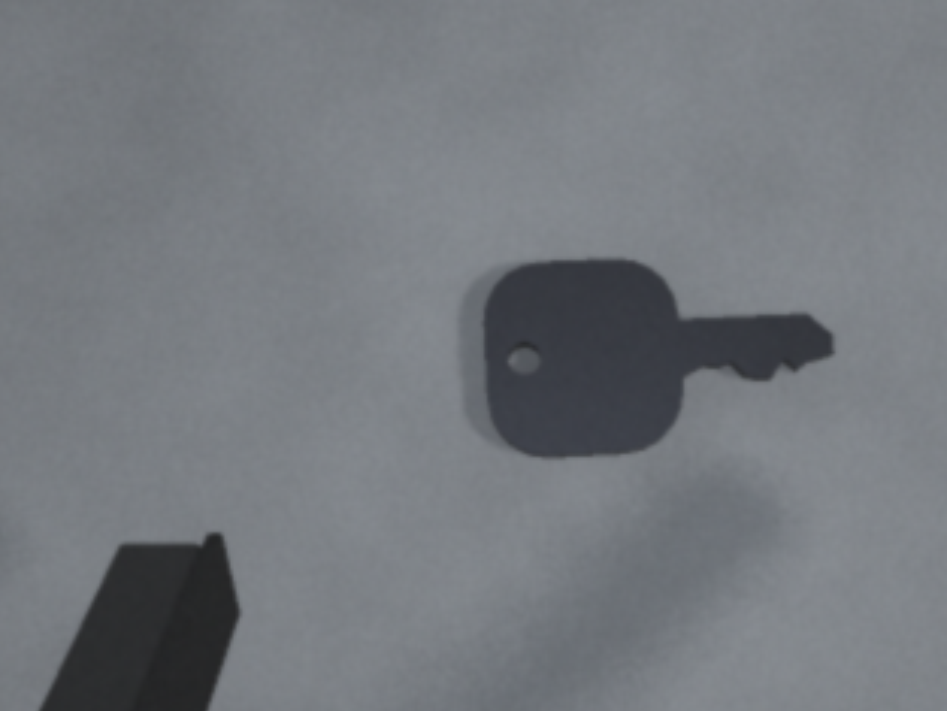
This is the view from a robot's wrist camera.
Measured from the fingertips, the key is 1.9 in away.
The along-axis distance from the fingertips to the surface at 754,137 works out to 2.8 in.
With respect to the fingers, the surface at 515,621 is located on the left.
From the look of it, the surface at 515,621 is 6.2 in from the camera.
Measured left/right from the fingertips, the surface at 754,137 sits 0.3 in right.
